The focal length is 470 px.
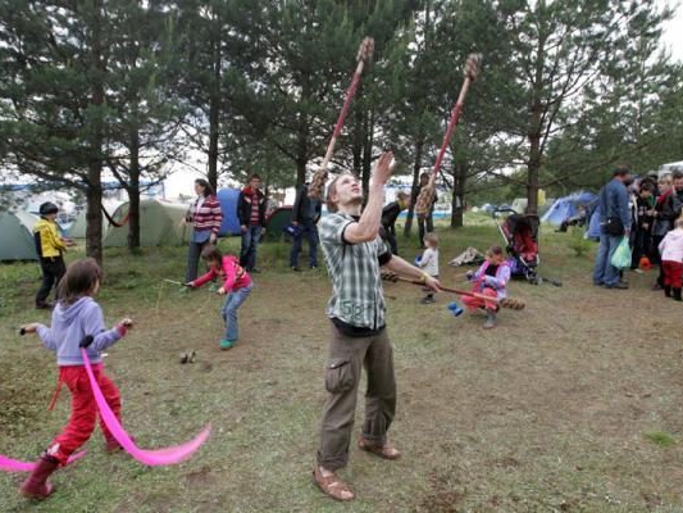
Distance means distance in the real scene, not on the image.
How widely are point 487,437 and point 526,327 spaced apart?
112 inches

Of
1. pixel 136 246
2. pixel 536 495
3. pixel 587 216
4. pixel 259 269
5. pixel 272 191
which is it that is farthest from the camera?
pixel 272 191

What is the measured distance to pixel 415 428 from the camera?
3594mm

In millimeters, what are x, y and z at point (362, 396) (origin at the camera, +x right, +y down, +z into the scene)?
(174, 1207, 4081)

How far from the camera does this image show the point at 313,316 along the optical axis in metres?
6.63

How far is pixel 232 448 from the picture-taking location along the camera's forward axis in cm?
331

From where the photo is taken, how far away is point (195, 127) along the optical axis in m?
9.97

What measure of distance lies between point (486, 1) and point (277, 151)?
5.36 metres

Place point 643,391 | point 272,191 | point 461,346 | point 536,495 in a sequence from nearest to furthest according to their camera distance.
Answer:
point 536,495
point 643,391
point 461,346
point 272,191

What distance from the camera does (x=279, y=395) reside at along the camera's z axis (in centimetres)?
412

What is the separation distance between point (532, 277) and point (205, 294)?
5.66m

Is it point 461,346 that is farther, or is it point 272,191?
point 272,191

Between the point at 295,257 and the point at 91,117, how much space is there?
444 centimetres

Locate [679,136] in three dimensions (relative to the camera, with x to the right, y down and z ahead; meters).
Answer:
(7.02, -2.49, 10.05)

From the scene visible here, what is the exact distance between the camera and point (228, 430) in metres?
3.55

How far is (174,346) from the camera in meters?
5.42

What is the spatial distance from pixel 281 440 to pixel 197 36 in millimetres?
8355

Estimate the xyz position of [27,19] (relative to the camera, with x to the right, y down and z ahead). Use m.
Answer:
(-4.69, -3.53, 6.95)

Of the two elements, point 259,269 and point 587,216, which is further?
point 587,216

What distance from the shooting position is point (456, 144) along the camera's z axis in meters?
9.52

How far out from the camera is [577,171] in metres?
10.9

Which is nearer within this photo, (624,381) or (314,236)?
(624,381)

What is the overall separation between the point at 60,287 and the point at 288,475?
183 cm
